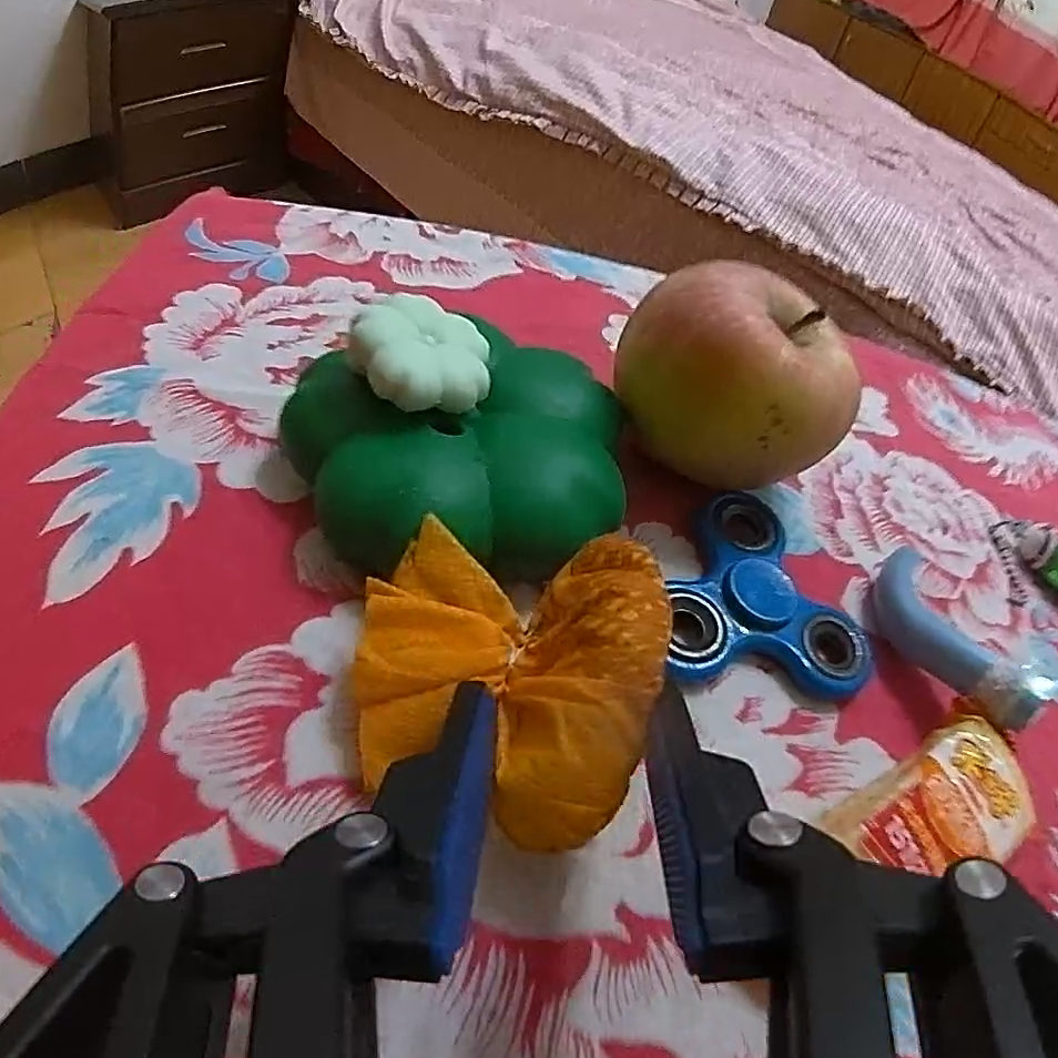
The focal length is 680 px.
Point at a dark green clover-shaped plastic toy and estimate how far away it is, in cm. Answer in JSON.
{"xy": [464, 459], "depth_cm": 15.9}
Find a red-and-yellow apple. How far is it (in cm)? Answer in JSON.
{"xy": [735, 370], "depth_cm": 17.1}
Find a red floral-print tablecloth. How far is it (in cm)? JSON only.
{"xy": [142, 570], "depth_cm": 14.5}
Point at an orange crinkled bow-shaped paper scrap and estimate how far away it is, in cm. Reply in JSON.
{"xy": [408, 670], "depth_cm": 12.2}
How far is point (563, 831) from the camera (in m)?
0.112
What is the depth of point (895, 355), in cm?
32.7
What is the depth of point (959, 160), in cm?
137.9
